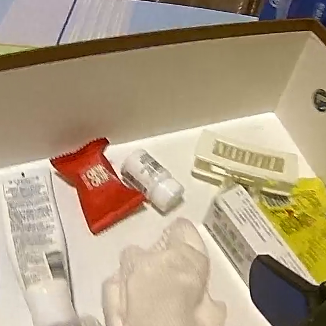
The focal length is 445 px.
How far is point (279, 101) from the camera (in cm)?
41.7
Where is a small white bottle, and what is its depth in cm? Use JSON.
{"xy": [153, 177], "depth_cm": 33.7}
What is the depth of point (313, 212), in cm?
34.0
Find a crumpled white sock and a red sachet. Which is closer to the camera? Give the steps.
Crumpled white sock: at (165, 305), depth: about 25.6 cm
Red sachet: at (96, 192), depth: about 33.0 cm
Depths: 25.6 < 33.0
Closer: crumpled white sock
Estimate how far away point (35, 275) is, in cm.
28.1
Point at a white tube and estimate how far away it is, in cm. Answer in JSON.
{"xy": [34, 228], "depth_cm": 31.5}
